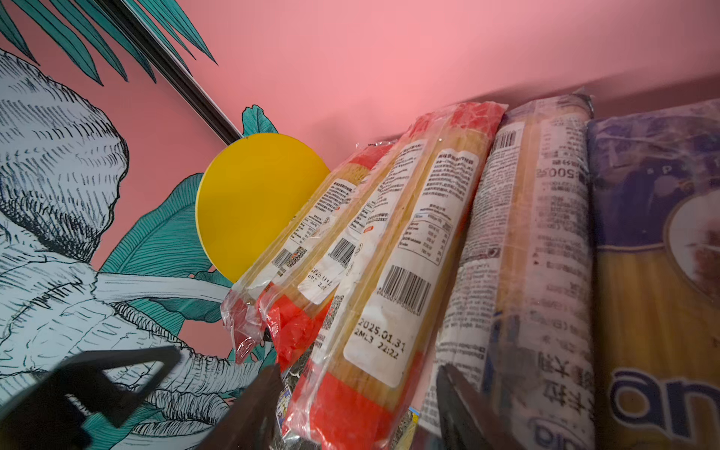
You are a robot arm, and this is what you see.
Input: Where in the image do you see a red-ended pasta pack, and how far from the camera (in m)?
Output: (x=374, y=303), 0.150 m
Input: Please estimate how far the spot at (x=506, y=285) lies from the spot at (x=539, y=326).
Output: I'd say 0.022 m.
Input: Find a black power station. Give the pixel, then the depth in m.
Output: I can't see the black power station here.
